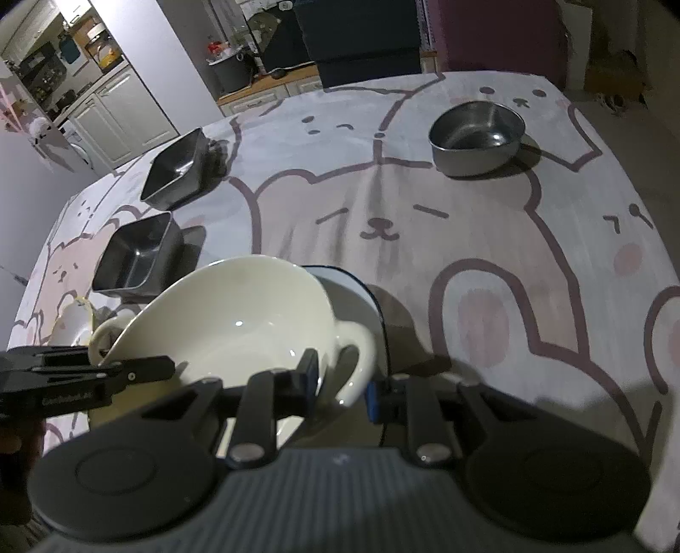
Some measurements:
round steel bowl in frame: Yes.
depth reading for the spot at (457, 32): 1.120 m.
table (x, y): (467, 238)
